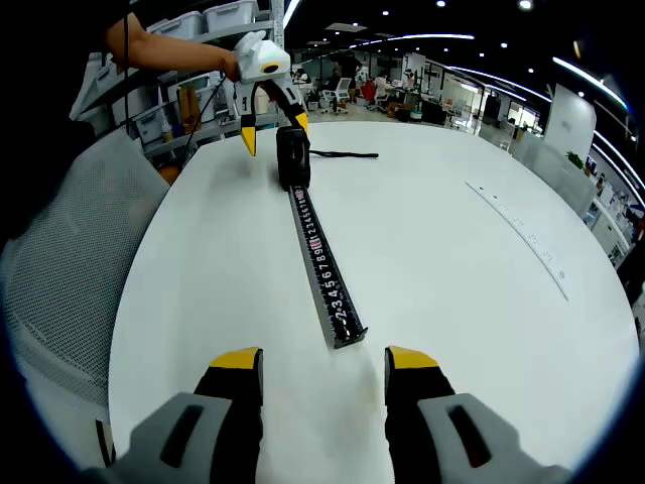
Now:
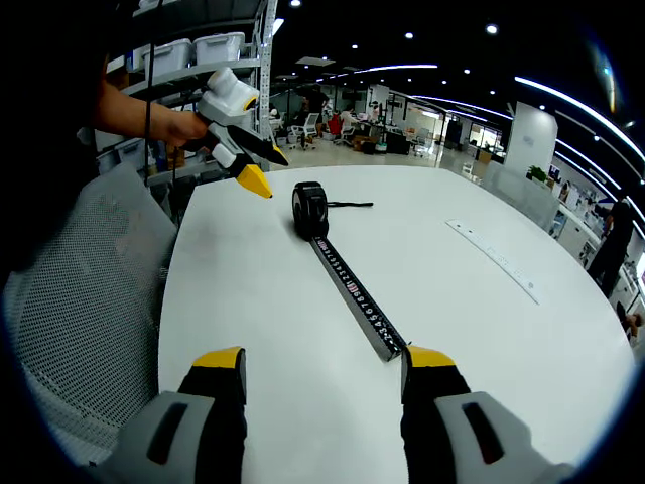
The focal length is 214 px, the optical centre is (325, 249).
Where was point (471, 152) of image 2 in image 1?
[509, 130]
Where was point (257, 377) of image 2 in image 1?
[184, 334]
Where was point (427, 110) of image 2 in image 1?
[465, 83]
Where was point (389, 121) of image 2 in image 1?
[425, 90]
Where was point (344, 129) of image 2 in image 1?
[378, 95]
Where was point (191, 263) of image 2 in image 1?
[169, 216]
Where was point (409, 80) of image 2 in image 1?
[445, 50]
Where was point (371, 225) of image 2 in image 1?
[372, 177]
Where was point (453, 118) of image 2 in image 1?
[491, 93]
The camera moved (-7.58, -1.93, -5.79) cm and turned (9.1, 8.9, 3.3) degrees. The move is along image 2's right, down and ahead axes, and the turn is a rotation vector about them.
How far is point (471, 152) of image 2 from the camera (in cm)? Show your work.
Same point in image 1: (509, 130)
Lens distortion: too large to triangulate
Estimated depth ≈ 443.7 cm
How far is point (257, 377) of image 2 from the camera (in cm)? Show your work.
Same point in image 1: (184, 334)
Lens distortion: too large to triangulate
Estimated depth ≈ 17.2 cm
